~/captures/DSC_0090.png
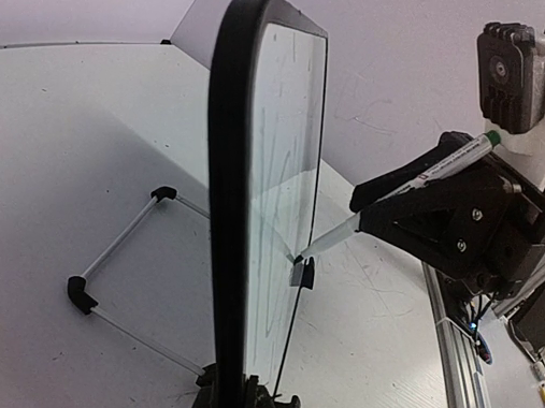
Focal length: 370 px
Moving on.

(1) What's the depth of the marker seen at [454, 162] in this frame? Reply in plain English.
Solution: I'd say 0.182 metres.
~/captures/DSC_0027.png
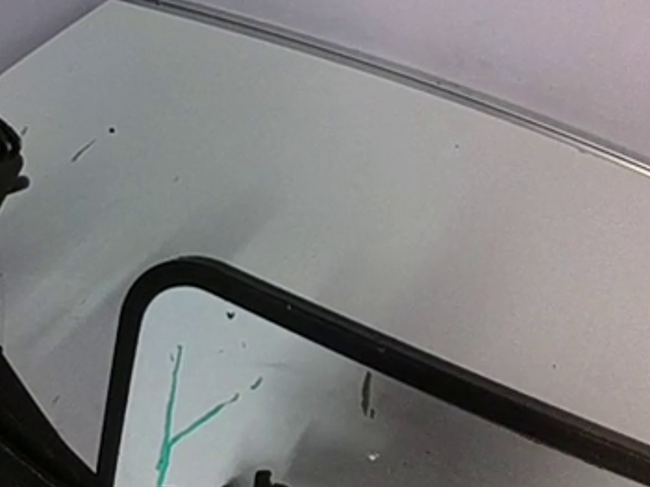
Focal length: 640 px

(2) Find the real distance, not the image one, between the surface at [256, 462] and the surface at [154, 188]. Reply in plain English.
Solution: Somewhere around 0.315 metres.
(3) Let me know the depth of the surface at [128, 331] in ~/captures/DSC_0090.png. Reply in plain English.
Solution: Depth: 0.207 metres.
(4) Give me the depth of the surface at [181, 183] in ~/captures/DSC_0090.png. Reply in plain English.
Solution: Depth: 0.369 metres.
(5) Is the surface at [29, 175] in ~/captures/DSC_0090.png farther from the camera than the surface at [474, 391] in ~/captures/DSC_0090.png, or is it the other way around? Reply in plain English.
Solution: That would be the surface at [474, 391] in ~/captures/DSC_0090.png.
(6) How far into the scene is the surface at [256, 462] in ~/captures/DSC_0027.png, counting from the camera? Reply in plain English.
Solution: That's 0.133 metres.
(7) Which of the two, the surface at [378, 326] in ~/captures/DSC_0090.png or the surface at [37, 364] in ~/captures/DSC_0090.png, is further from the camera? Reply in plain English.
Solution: That's the surface at [378, 326] in ~/captures/DSC_0090.png.
